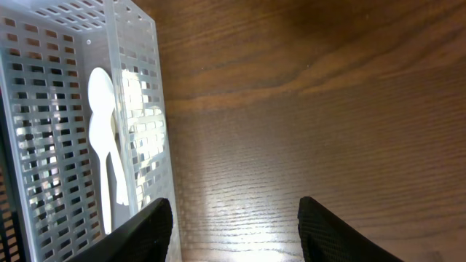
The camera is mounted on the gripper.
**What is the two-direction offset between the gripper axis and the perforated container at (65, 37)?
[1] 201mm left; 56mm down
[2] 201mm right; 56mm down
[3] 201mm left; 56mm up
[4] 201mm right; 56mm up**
3

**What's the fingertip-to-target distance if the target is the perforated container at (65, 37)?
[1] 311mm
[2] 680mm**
1

